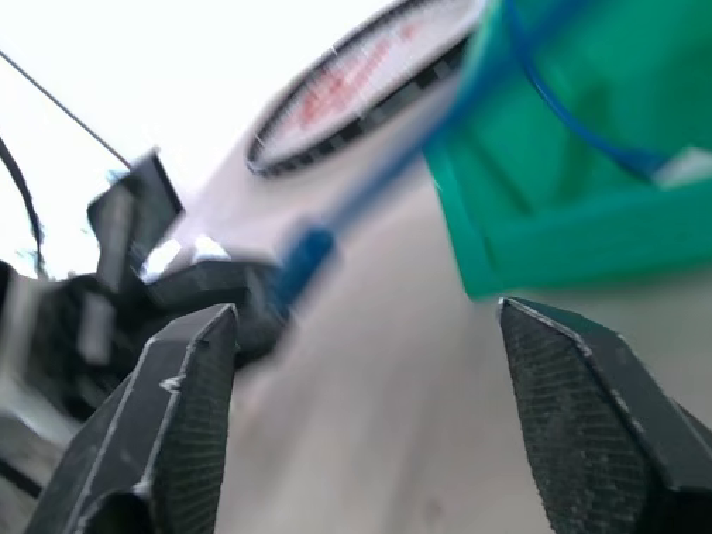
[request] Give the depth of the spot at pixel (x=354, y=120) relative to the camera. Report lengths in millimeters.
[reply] 504 mm
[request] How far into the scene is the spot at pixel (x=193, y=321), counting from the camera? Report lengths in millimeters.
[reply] 86 mm
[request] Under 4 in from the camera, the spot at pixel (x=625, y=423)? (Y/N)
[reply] Y
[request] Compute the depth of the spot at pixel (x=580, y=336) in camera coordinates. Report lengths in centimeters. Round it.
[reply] 8 cm
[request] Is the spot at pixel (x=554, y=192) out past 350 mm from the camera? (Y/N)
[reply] N
